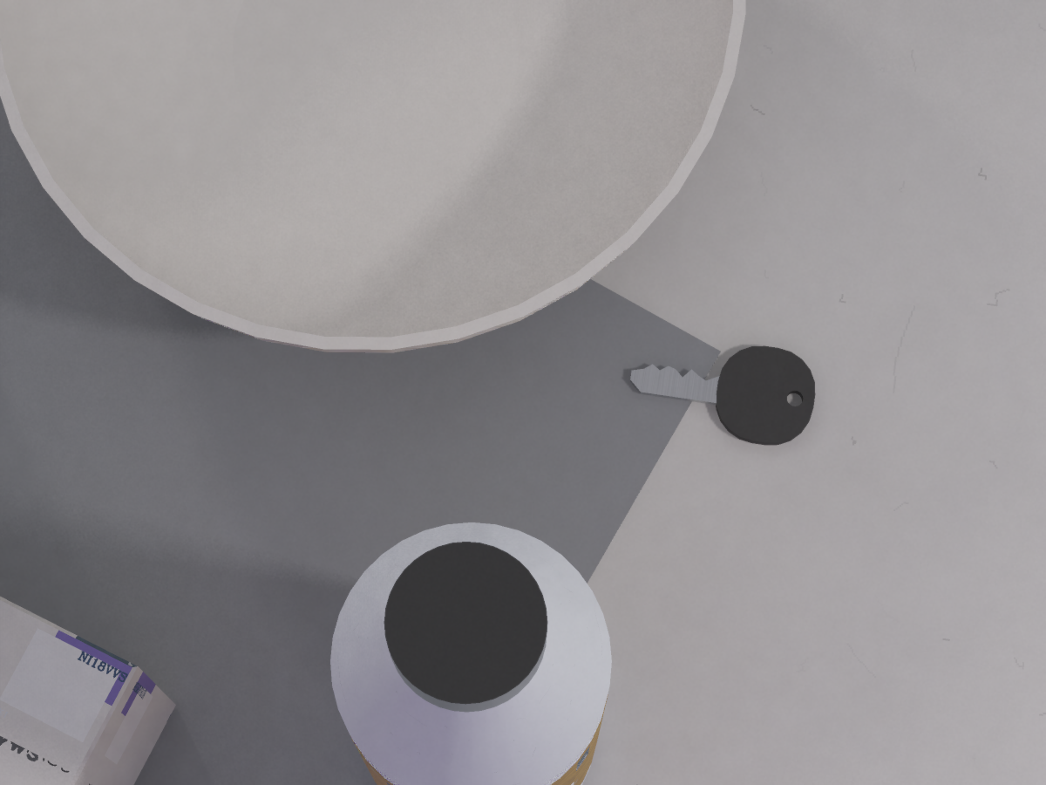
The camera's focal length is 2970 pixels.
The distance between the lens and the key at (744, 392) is 29.0 in.
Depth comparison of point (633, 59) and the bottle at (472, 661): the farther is point (633, 59).
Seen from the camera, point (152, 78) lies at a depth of 29.4 in.
